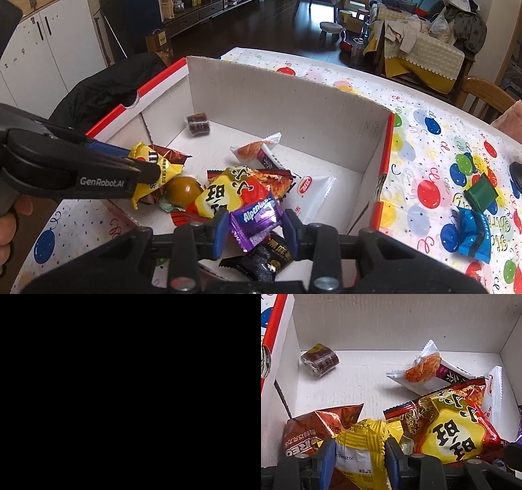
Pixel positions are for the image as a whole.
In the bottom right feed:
Of the two, the white cardboard box near 397,313 and the brown Oreo packet near 307,431, which is closest to the camera?
1. the white cardboard box
2. the brown Oreo packet
Answer: 2
Camera-to-brown round snack near 319,360 range?
1. 7.6 in
2. 11.0 in
Answer: 2
the depth at the red-and-yellow packet near 452,428?
1. 3.8 in
2. 7.7 in
Answer: 2
Tell me if the brown round snack near 319,360 would slide into a 2 in opening without touching the sides.
1. No
2. Yes
Answer: 2
